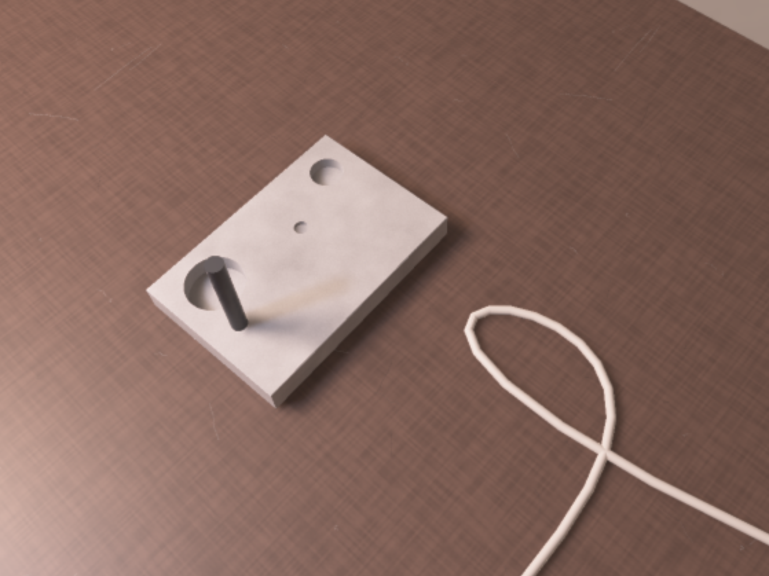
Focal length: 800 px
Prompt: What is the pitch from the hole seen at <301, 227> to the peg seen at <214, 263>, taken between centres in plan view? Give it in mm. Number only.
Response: 73

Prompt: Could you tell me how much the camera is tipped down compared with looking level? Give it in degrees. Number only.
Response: 61

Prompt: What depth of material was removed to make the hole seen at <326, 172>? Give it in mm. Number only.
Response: 9

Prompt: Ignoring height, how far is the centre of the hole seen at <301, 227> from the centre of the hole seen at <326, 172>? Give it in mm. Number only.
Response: 45

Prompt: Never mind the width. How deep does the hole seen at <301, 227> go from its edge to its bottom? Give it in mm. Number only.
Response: 4

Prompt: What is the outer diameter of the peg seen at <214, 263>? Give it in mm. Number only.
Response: 10

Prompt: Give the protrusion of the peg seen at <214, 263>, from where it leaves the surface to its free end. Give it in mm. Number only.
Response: 66

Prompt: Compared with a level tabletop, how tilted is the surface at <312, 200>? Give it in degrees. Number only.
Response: 0

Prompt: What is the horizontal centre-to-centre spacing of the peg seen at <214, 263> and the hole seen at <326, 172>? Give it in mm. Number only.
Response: 117

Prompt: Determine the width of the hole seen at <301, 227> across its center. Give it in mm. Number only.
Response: 9

